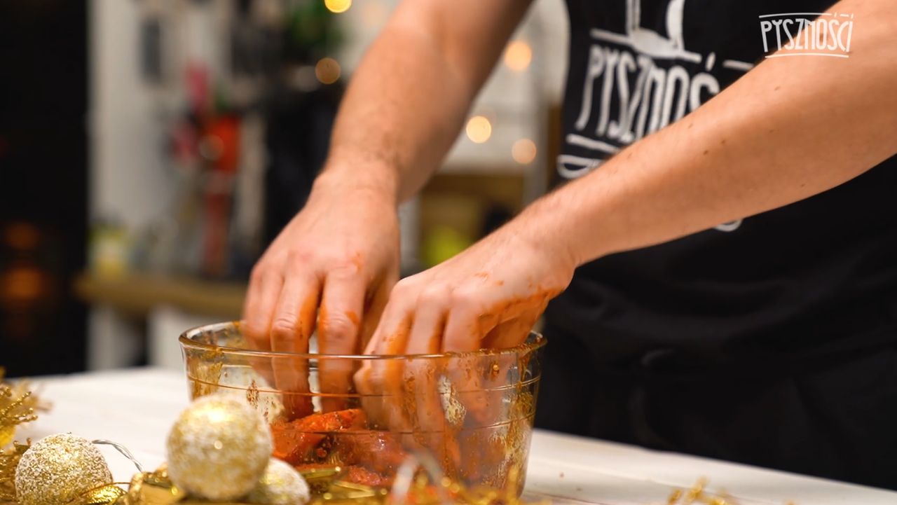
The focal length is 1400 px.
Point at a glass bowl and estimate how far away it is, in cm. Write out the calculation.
Location: (385, 412)
Endpoints: (188, 379), (530, 428)
Span in pixels = √((530 − 188)² + (428 − 379)²) = 345 px
True span ≈ 20.5 cm
Depth = focal length × true span / span in pixels = 1400 × 20.5 / 345 = 83.2 cm
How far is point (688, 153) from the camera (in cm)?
89.9
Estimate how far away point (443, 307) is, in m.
0.868
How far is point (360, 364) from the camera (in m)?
0.814
